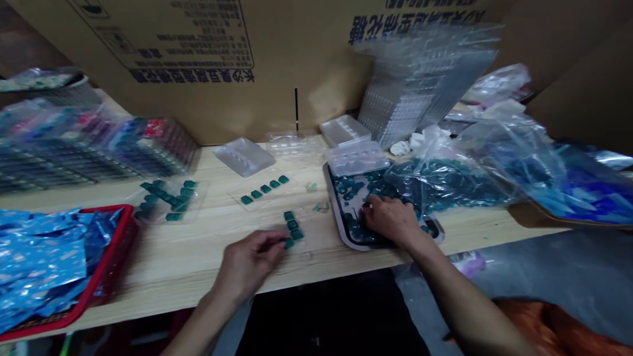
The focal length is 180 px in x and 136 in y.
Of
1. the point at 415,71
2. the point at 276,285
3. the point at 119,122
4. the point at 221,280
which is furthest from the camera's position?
the point at 119,122

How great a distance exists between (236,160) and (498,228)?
64.7cm

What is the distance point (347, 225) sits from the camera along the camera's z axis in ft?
1.226

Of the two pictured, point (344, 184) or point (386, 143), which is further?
point (386, 143)

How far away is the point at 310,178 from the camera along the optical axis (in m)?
0.485

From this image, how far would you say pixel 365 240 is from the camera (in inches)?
14.16

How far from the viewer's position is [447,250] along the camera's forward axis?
34.3 cm

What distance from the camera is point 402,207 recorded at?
1.099 feet

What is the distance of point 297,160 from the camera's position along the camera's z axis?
52.1 centimetres

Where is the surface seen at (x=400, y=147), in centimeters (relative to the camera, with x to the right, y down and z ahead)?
(24.2, -11.7, 54.0)

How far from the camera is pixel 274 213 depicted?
1.309 feet

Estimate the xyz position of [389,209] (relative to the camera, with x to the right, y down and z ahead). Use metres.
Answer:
(0.129, 0.074, 0.325)

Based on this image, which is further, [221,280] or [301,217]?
[301,217]

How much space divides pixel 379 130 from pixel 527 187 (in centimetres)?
35.6

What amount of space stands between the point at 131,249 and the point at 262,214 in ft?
0.830

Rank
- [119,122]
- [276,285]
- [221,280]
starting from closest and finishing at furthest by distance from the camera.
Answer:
[221,280] → [276,285] → [119,122]

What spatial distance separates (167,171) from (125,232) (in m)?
0.201

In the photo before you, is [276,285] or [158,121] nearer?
[276,285]

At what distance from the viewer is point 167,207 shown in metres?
0.392

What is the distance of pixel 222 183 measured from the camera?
0.458 metres

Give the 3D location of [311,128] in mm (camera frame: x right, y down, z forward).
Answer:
(-16, -205, 581)

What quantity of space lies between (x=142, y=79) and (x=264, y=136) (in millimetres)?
284

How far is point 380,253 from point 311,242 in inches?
5.23
